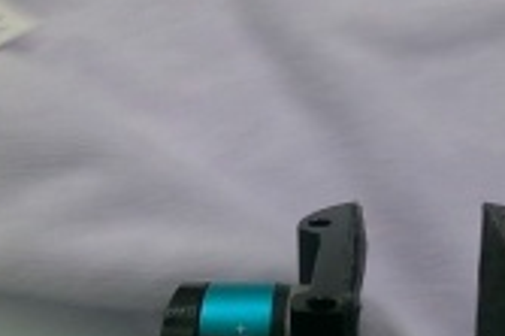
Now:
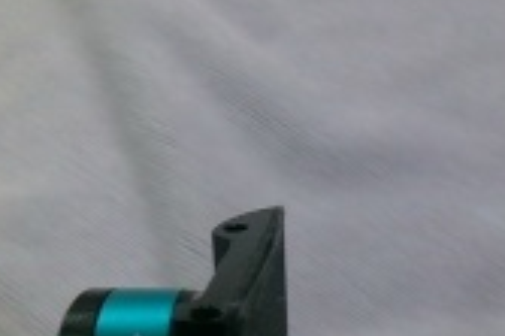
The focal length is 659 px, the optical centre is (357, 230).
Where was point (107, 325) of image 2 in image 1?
on the gripper
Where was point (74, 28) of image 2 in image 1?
out of view
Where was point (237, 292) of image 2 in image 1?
on the gripper
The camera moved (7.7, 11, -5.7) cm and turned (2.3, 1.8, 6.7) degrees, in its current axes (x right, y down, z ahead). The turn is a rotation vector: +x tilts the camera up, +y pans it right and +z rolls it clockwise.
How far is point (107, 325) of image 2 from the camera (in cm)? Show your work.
In image 1: it moves with the camera, so can't triangulate
Estimated depth ≈ 7.9 cm
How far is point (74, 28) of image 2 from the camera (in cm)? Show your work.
In image 1: out of view, so can't triangulate
Estimated depth ≈ 18.4 cm
